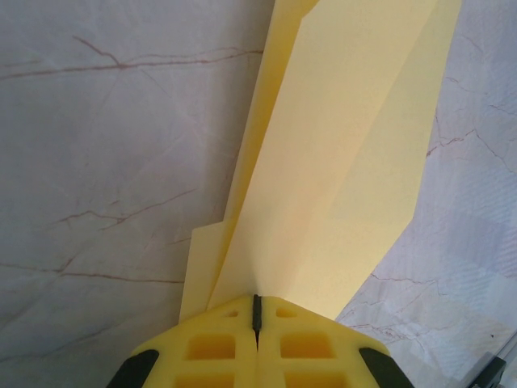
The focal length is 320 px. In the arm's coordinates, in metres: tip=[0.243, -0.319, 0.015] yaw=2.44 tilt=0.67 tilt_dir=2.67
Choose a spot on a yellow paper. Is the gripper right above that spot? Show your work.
Yellow paper: at (331, 196)
Spot straight below the gripper: (252, 311)
Offset right in the picture ≈ 0.027 m
Offset up in the picture ≈ 0.031 m
Picture right, in the arm's axes = (cos(yaw), sin(yaw)) = (cos(2.44), sin(2.44)) = (-0.764, 0.645)
Picture up, in the arm's axes = (-sin(yaw), cos(yaw)) = (-0.645, -0.764)
Move = offset right · picture right + offset up · picture up = 0.027 · (-0.764, 0.645) + 0.031 · (-0.645, -0.764) = (-0.041, -0.006) m
Goal = tip + move = (0.243, -0.319) + (-0.041, -0.006) = (0.202, -0.325) m
Length of the move = √((-0.041)² + (-0.006)²) = 0.041 m
Lined up (within 0.02 m)? 0.041 ≥ 0.02, so no
